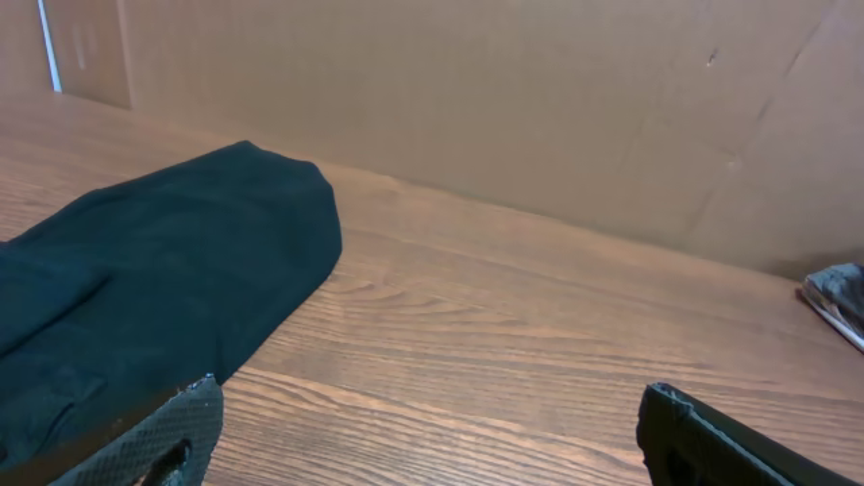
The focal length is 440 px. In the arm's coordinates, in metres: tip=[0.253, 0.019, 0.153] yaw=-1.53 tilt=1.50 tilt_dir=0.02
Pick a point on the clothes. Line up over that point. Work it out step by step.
Clothes: pixel (149, 270)
Going straight down, the gripper lands: below the image
Gap right in the image ≈ -0.177 m
Gap up in the image ≈ 0.201 m
Image right, in the arm's axes = (cos(yaw), sin(yaw)) = (cos(-1.53), sin(-1.53)) = (0.041, -0.999)
Image up, in the arm's axes = (-sin(yaw), cos(yaw)) = (0.999, 0.041)
Move = gap right × image right + gap up × image up = -0.177 × (0.041, -0.999) + 0.201 × (0.999, 0.041) = (0.194, 0.185) m
Target = tip + move = (0.253, 0.019) + (0.194, 0.185) = (0.447, 0.204) m
Length of the move = √(0.194² + 0.185²) = 0.268 m
Lined up to begin with (within 0.02 m)? 0.268 ≥ 0.02, so no
